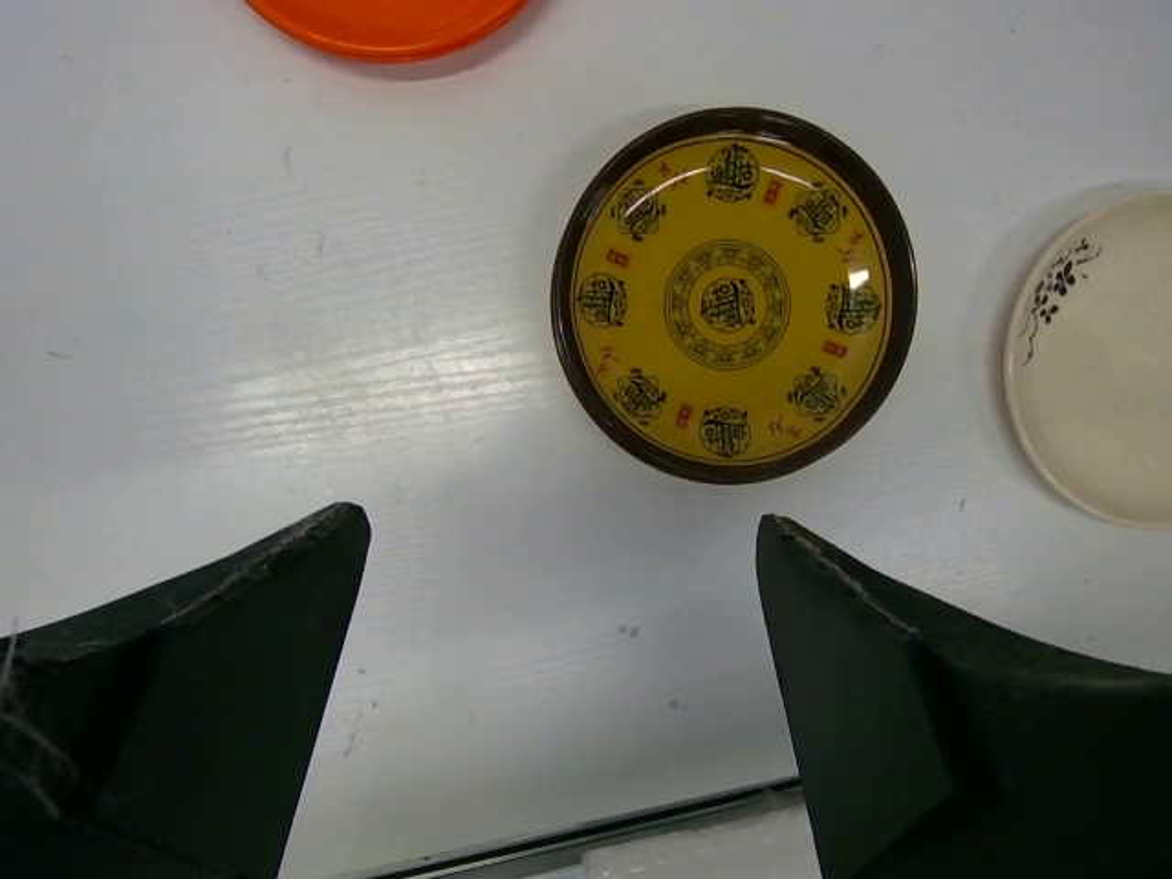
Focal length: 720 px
width of the dark brown gold-patterned plate at (735, 273) less than 7.5 cm? Yes or no?
Answer:
no
Direction check: does moving the orange plate at (356, 28) to the cream plate at (1088, 347) mean going left or right in the image?
Answer:
right
Which way, left or right, should the dark brown gold-patterned plate at (735, 273) be dragged across the image to reach the cream plate at (1088, 347)?
Answer:
right
For reaching the cream plate at (1088, 347), does the orange plate at (356, 28) go up or down in the picture?
Answer:
down
The orange plate at (356, 28) is the goal: which vertical direction on screen gets the dark brown gold-patterned plate at (735, 273) there?
Answer:
up
